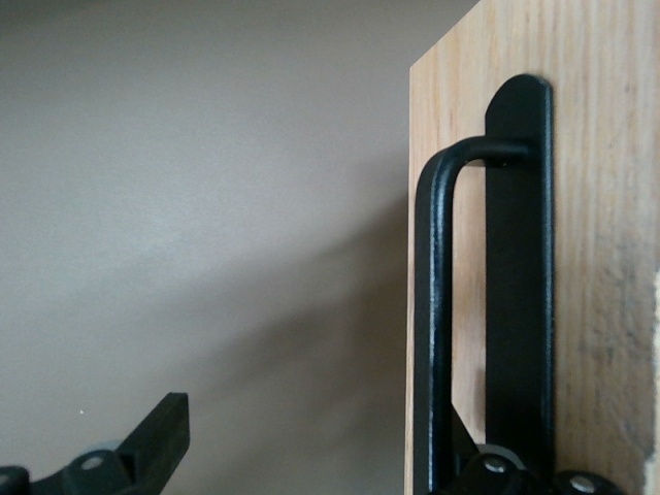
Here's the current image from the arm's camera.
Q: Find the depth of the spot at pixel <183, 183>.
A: approximately 339 mm
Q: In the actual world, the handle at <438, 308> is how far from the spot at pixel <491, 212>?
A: approximately 48 mm
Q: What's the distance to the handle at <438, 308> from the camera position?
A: approximately 107 mm
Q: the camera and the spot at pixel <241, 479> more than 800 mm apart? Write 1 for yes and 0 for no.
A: 0
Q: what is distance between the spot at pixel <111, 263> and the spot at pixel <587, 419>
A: approximately 336 mm
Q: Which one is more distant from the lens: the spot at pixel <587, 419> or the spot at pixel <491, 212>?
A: the spot at pixel <491, 212>
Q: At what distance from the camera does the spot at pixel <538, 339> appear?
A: approximately 115 mm
